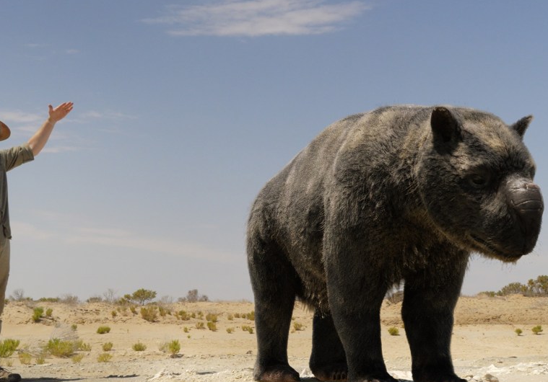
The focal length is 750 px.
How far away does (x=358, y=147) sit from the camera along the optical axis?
7.00m

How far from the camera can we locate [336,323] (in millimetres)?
6992

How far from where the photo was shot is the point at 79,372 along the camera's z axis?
10670 mm

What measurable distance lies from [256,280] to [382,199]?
224cm

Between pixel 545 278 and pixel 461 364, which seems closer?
pixel 461 364

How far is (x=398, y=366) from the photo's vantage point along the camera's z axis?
10.7 metres

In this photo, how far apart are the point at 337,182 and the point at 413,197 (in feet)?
2.52

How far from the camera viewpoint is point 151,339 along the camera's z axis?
60.9 feet

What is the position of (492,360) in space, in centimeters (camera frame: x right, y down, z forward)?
(312, 243, 1069)

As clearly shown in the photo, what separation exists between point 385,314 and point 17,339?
1178 centimetres

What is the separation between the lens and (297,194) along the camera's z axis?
7.71 meters

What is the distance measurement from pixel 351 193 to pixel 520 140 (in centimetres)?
153

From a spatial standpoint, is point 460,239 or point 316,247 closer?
point 460,239

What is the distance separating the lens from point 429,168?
248 inches

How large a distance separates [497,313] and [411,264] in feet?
61.9

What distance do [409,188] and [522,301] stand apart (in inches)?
913

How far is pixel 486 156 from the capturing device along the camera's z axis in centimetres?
609

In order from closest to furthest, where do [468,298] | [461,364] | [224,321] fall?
[461,364] → [224,321] → [468,298]

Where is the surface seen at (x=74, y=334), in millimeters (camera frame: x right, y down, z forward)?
(-4955, 3568, 19093)

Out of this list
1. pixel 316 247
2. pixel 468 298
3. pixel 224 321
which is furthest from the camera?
pixel 468 298

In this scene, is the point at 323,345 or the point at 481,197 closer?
the point at 481,197

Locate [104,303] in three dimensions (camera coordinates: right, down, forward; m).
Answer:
(-7.54, 5.00, 34.06)

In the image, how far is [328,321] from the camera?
839 cm
